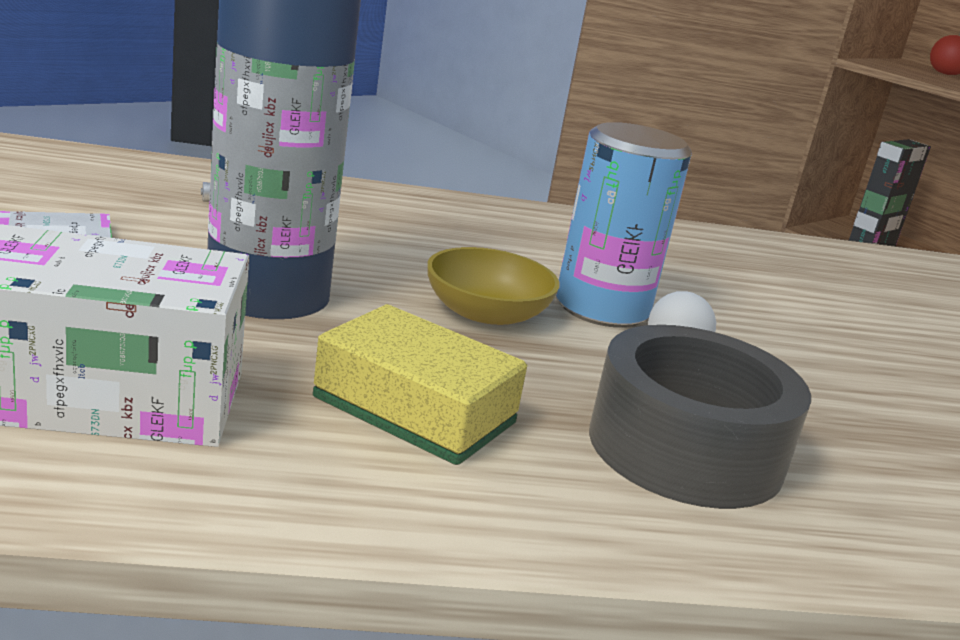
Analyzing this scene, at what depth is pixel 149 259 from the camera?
473mm

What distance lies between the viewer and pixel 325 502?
0.44 m

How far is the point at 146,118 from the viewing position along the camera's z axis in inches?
151.85

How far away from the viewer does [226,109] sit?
21.58 inches

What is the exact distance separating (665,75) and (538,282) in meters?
1.07

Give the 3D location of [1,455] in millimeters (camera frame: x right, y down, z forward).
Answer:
(-207, 59, 432)

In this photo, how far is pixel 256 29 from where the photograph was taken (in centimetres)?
52.2

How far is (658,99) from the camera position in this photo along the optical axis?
1.64m

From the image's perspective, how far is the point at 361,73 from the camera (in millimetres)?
4703

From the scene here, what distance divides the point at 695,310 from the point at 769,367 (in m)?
0.09

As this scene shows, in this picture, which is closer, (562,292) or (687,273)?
(562,292)

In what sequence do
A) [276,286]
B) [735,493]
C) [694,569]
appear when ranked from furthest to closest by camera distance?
[276,286] → [735,493] → [694,569]

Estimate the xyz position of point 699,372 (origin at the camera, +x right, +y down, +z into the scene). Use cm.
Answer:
(12.1, 2.9, 55.3)

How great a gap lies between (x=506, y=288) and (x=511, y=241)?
0.374ft

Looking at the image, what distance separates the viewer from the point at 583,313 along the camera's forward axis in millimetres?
656

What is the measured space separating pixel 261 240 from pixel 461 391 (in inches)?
6.69

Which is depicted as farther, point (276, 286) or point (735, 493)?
point (276, 286)
